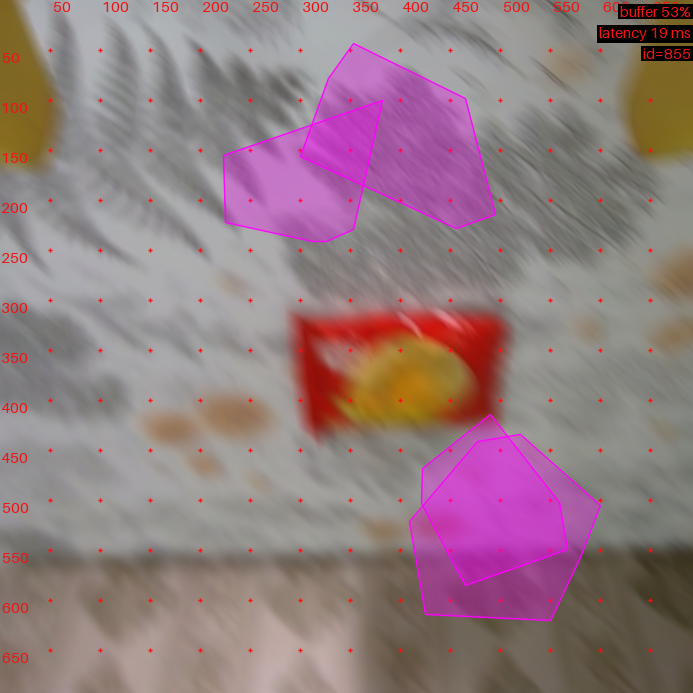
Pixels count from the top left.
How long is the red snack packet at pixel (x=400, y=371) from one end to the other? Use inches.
It's about 3.9 inches long.
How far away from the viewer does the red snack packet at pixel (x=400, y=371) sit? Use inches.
10.9 inches, roughly.
